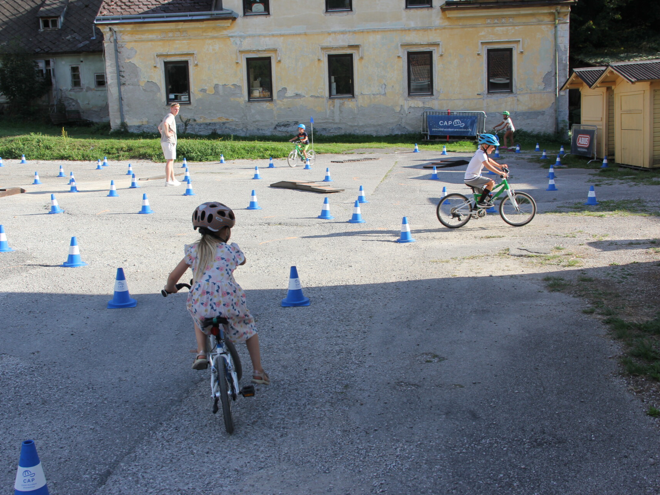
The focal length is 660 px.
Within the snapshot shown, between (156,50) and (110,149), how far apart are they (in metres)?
7.33

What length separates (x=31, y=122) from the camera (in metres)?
36.7

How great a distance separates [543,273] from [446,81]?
2386 cm

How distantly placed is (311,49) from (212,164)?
10.5 metres

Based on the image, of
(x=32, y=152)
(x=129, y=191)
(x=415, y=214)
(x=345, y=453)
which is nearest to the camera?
(x=345, y=453)

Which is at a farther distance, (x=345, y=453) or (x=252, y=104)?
(x=252, y=104)

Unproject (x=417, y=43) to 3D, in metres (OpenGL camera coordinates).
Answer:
(3.98, 9.25, -30.12)

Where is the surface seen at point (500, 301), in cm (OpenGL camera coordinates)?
(180, -57, -703)

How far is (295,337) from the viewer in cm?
609

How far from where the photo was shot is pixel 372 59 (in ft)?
99.8

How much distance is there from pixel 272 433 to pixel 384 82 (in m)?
28.0

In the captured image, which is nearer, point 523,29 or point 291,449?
point 291,449

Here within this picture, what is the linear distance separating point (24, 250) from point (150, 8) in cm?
2307

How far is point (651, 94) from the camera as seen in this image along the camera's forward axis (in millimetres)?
17246

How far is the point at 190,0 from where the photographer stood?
30863 mm

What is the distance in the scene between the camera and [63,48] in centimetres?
3822

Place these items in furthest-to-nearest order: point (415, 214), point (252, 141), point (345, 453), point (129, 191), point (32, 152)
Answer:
1. point (252, 141)
2. point (32, 152)
3. point (129, 191)
4. point (415, 214)
5. point (345, 453)

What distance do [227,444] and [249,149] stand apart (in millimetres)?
21410

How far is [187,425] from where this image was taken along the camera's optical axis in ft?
14.3

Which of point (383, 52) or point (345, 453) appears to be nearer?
point (345, 453)

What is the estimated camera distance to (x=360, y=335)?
611 cm

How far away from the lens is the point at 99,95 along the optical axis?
38.6 metres

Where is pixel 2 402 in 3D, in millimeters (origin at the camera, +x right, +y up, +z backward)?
(-2350, -1112, -4728)
